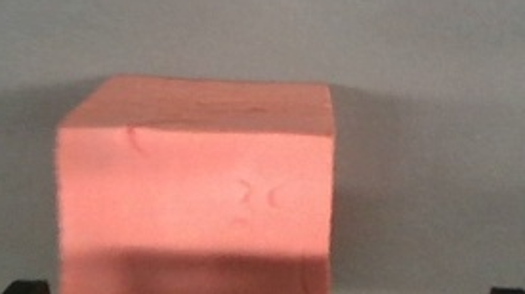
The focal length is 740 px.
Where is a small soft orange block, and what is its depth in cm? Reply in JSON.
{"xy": [193, 184], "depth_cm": 15.8}
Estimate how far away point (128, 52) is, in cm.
21.1
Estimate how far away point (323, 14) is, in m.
0.210
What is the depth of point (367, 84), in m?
0.214
